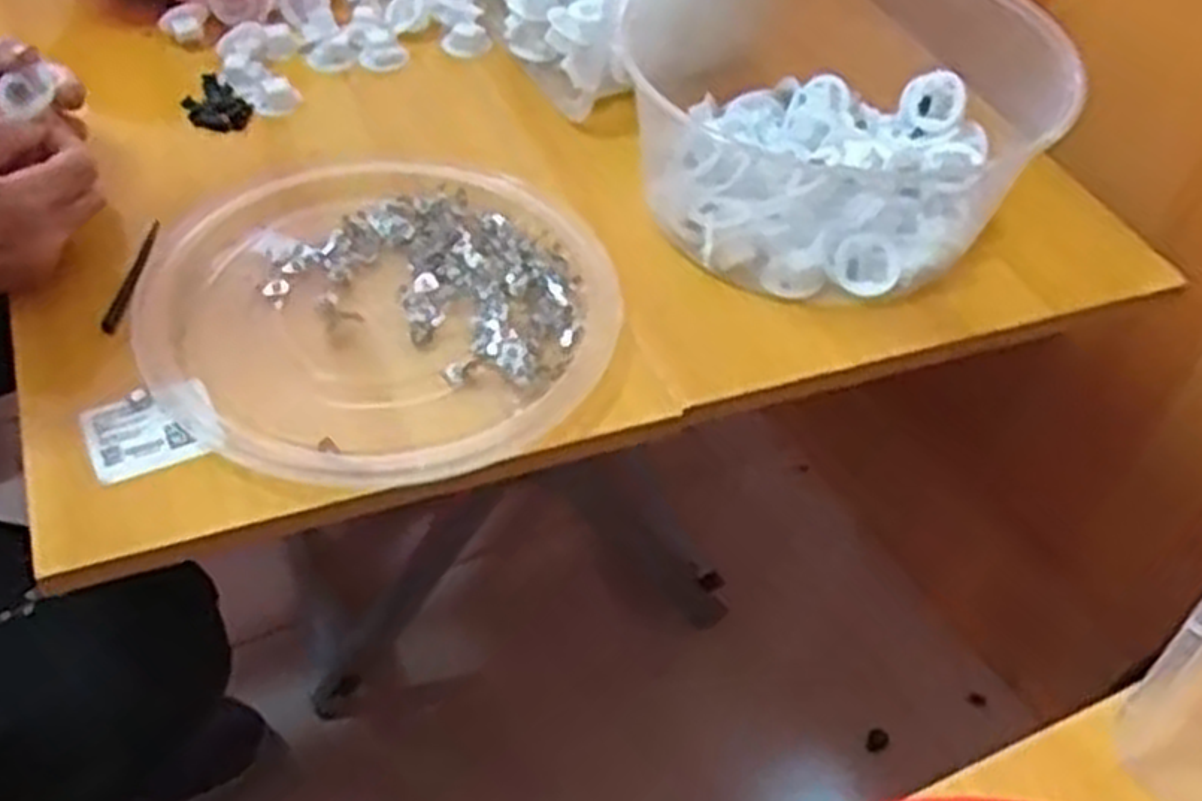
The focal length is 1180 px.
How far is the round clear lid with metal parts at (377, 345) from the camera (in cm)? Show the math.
Edges: (131, 324), (623, 324)
True span: about 24.9 cm
Span in the image = 623 - 131 = 492 px
Distance = focal length * true span / span in the image = 1180 * 24.9 / 492 = 59.7 cm
